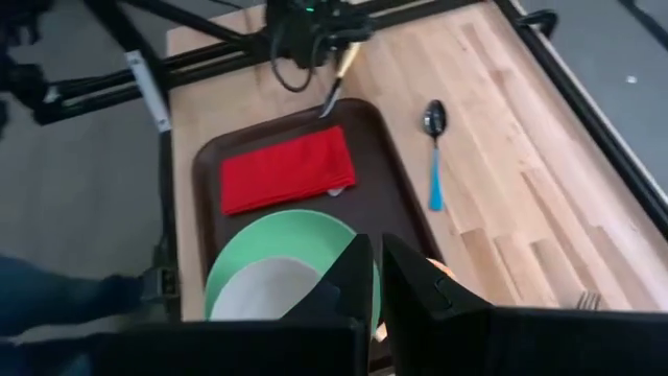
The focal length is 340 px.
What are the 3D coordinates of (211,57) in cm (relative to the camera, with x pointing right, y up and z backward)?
(-28.6, 29.2, -74.3)

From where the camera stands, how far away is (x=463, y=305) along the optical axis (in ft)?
0.199

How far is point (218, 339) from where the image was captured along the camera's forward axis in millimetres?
34

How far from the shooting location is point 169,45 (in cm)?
78.1

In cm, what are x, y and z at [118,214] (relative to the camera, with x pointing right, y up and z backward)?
(-107.1, -11.9, -161.1)

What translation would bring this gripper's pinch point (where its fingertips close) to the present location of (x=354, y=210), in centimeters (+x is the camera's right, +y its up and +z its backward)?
(1.2, -1.5, -44.9)

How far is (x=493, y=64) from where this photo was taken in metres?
0.657

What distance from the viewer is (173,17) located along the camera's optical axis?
23.37 inches

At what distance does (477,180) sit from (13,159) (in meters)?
2.410

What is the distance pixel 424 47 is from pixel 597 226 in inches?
17.87

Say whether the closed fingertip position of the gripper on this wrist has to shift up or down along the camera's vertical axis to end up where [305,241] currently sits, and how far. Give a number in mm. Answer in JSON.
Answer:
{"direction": "down", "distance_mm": 64}

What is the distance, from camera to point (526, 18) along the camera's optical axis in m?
0.664

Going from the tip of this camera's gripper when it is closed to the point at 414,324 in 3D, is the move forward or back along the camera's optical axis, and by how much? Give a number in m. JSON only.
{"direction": "back", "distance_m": 0.046}

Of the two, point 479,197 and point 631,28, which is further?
point 631,28

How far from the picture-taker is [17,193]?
5.702 feet

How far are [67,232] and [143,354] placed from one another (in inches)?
80.63

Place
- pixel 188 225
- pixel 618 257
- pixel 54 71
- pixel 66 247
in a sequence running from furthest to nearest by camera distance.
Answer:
pixel 54 71
pixel 66 247
pixel 188 225
pixel 618 257

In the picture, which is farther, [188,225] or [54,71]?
[54,71]

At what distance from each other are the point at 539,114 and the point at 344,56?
36.0 cm

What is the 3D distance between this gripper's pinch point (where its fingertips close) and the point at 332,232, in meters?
0.424

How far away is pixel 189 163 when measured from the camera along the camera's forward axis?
643 millimetres

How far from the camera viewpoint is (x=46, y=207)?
1.683 m

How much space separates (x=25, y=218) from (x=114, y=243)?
0.552 meters

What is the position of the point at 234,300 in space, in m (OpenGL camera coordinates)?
(-0.148, -0.154, -0.467)

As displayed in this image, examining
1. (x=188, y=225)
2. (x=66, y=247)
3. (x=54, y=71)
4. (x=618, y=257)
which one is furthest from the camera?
(x=54, y=71)

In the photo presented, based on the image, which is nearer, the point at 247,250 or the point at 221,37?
the point at 247,250

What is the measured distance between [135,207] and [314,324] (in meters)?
1.866
